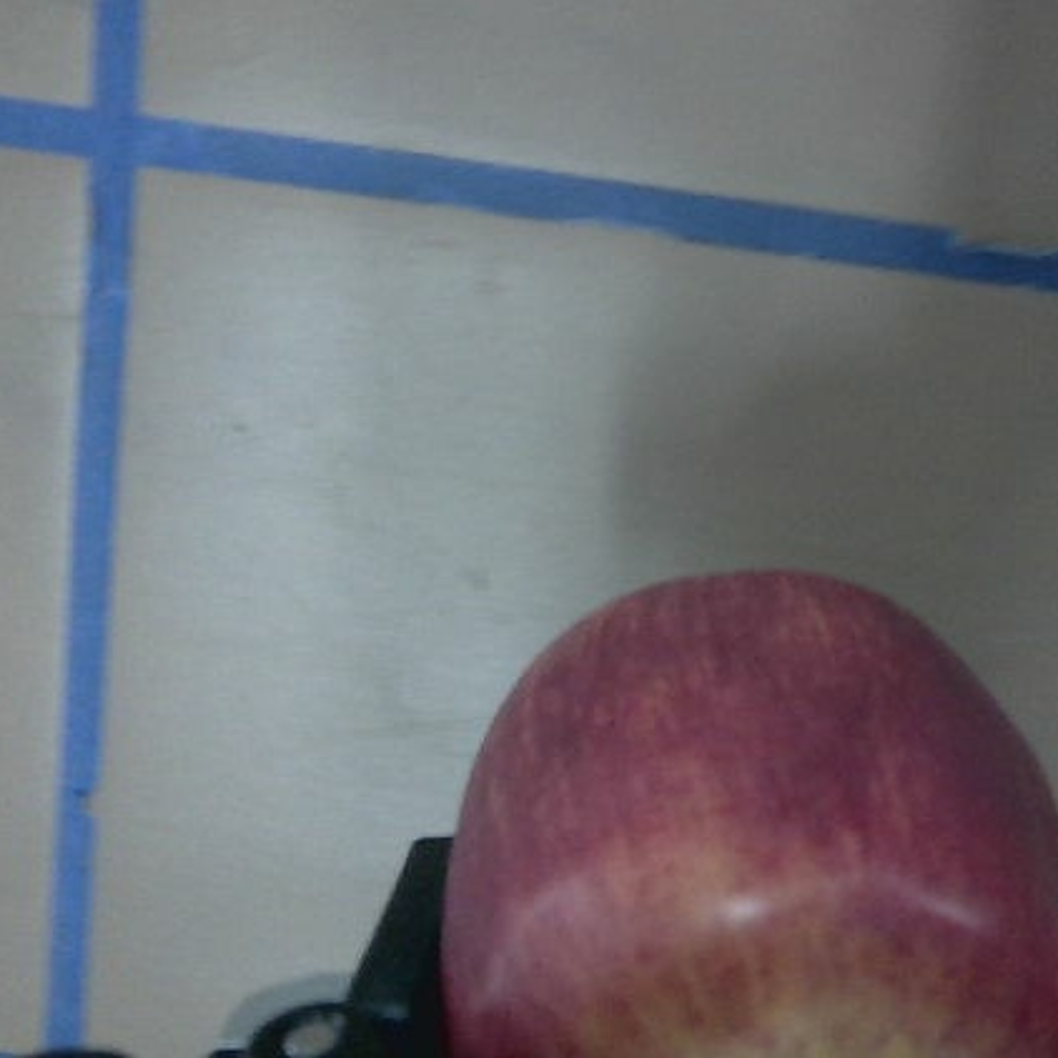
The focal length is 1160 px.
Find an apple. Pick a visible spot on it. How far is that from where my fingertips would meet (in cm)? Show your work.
Where the fingertips would meet: pixel (751, 877), depth ≈ 16.0 cm
Apple: pixel (763, 831), depth ≈ 11.8 cm
Forward = object depth − fingertip depth = 11.8 − 16.0 = -4.2 cm
Right of the fingertips ≈ -0.2 cm
Down from the fingertips ≈ -2.0 cm
Straight-line distance = √(forward² + right² + down²) = √((-4.2)² + (-0.2)² + (-2.0)²) = 4.7 cm
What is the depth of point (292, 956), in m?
0.289
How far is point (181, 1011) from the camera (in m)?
0.295
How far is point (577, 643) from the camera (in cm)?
14.6
